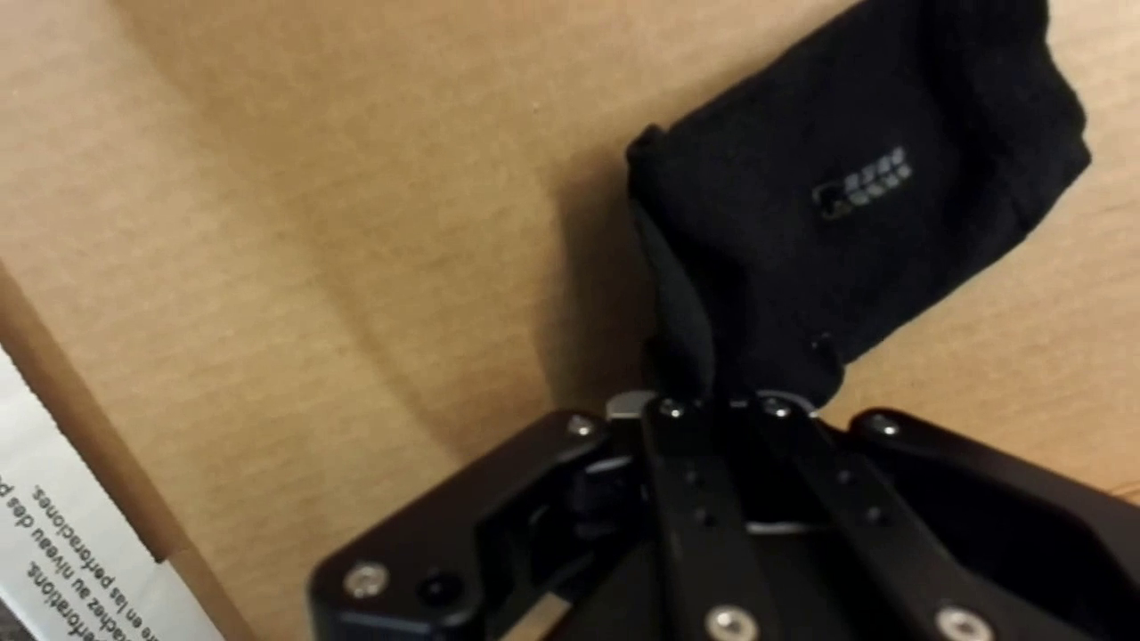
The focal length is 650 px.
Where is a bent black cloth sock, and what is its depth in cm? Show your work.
Pixel: (860, 176)
Endpoints: (659, 311), (1059, 73)
Apparent size = √((1059 - 659)² + (311 - 73)²) = 465 px
Physical size ≈ 10.4 cm
Depth = focal length × physical size / apparent size = 650 × 10.4 / 465 = 14.5 cm
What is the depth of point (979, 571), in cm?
10.5
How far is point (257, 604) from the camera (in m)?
0.20
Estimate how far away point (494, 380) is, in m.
0.18
